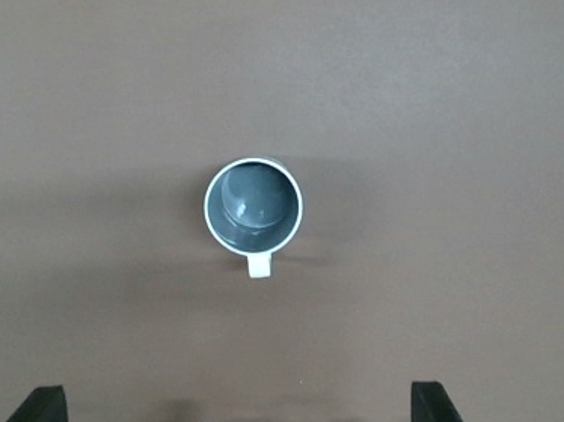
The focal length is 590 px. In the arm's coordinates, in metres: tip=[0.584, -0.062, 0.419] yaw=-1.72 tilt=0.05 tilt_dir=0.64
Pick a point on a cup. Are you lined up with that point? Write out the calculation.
Cup: pixel (255, 204)
Spot straight below the gripper: (276, 206)
Offset right in the picture: about -0.021 m
Offset up in the picture: about 0.003 m
Picture right, in the arm's axes = (cos(yaw), sin(yaw)) = (cos(-1.72), sin(-1.72)) = (-0.149, -0.989)
Picture up, in the arm's axes = (-sin(yaw), cos(yaw)) = (0.989, -0.149)
Move = offset right * picture right + offset up * picture up = -0.021 * (-0.149, -0.989) + 0.003 * (0.989, -0.149) = (0.006, 0.020) m
Goal = tip + move = (0.584, -0.062) + (0.006, 0.020) = (0.590, -0.042) m
Distance to move = sqrt(0.006^2 + 0.020^2) = 0.021 m
Lined up (within 0.02 m)? 0.021 >= 0.02, so no
